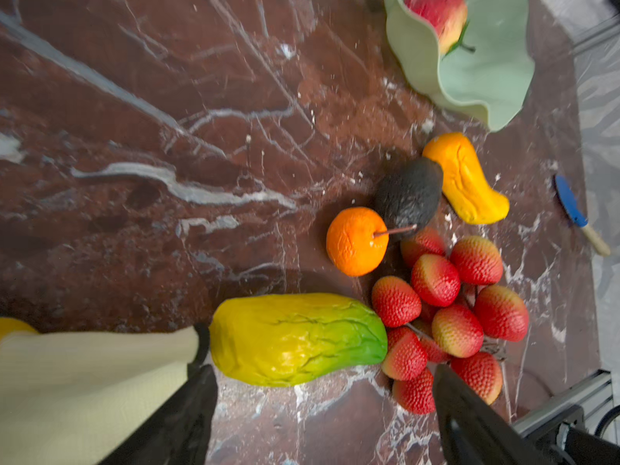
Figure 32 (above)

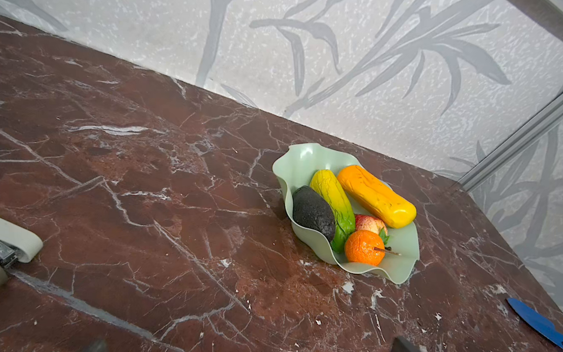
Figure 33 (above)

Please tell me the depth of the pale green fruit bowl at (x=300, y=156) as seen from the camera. 44.9 cm.
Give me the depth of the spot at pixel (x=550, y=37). 68.1 cm.
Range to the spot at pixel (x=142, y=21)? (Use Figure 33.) 49.4 cm.
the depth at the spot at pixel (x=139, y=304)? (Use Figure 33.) 23.7 cm.
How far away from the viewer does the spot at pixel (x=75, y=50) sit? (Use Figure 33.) 43.7 cm.
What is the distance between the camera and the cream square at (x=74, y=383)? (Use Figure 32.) 10.8 cm.
